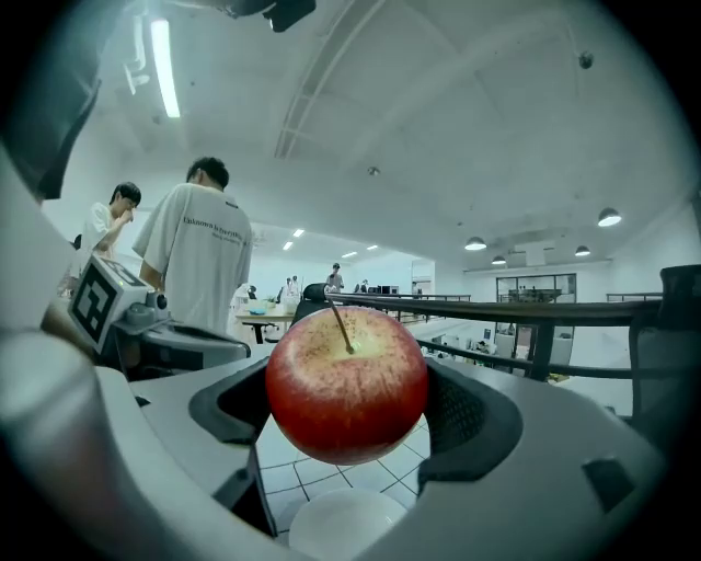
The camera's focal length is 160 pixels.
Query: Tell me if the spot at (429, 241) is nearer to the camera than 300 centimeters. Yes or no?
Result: No
